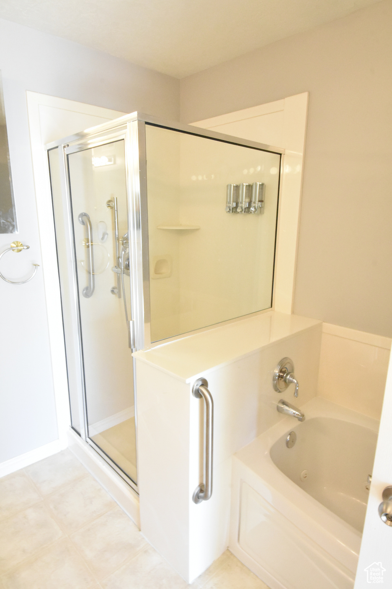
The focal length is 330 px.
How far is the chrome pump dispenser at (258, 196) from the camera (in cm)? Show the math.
Endpoints: (258, 182), (256, 213)
Real size ≈ 18.5 cm
Apparent size = √((258 - 256)² + (213 - 182)²) = 31 px
Depth = focal length × real size / apparent size = 330 × 18.5 / 31 = 196.9 cm
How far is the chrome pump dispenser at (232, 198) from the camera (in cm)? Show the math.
Endpoints: (232, 184), (231, 213)
Real size ≈ 17.5 cm
Apparent size = √((232 - 231)² + (213 - 184)²) = 29 px
Depth = focal length × real size / apparent size = 330 × 17.5 / 29 = 199.1 cm
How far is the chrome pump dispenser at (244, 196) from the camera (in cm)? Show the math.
Endpoints: (245, 183), (243, 213)
Real size ≈ 17.7 cm
Apparent size = √((245 - 243)² + (213 - 183)²) = 30 px
Depth = focal length × real size / apparent size = 330 × 17.7 / 30 = 194.7 cm
